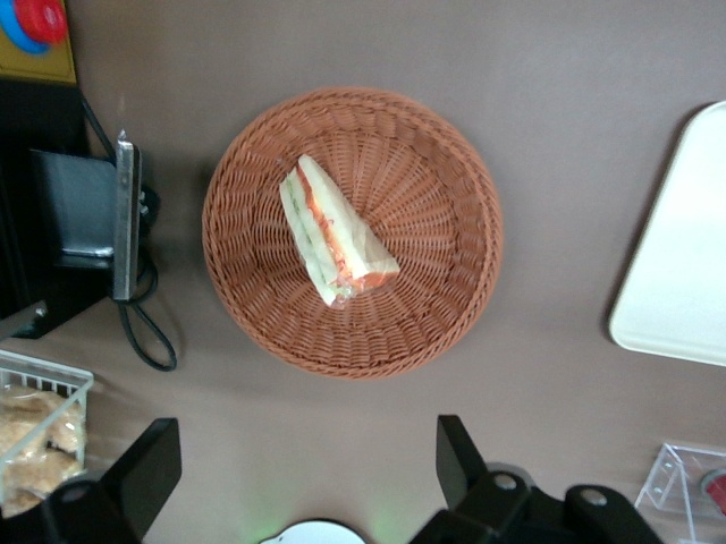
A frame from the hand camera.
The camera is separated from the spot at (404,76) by 424 millimeters.
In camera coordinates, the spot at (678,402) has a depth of 528 millimeters.
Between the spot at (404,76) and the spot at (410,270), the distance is 194 millimeters.
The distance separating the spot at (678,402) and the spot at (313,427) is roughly 452 millimeters.
